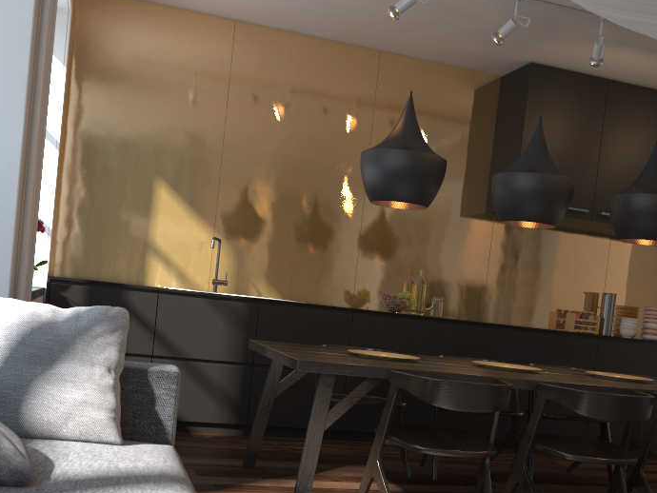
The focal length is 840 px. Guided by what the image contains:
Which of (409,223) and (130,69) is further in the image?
(409,223)

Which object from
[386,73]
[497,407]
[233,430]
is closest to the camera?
[497,407]

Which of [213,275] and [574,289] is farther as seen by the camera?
[574,289]

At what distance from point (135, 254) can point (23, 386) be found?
351cm

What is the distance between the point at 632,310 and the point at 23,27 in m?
5.45

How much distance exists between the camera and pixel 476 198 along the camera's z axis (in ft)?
21.6

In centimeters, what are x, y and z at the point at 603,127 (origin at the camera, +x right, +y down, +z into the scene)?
(205, -88, 635)

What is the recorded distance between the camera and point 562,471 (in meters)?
5.19

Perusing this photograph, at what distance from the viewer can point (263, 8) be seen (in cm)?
580

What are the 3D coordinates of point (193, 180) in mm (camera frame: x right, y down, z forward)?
(-934, -451, 5989)

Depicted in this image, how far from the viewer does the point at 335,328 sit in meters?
5.50

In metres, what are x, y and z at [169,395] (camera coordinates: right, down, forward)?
(-0.52, 0.48, 2.72)

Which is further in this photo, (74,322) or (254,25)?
(254,25)

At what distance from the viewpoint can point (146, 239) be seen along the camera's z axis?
232 inches

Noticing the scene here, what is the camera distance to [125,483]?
2.01 meters

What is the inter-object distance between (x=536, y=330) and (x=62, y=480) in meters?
4.47

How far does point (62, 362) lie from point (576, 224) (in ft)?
16.9

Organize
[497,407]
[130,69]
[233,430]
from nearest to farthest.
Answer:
[497,407]
[233,430]
[130,69]

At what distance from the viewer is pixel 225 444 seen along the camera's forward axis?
494cm

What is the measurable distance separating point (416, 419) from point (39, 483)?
3.99 m

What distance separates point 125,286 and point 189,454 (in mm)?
1180

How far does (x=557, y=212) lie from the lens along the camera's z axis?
13.5 ft

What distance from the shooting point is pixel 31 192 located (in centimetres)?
313
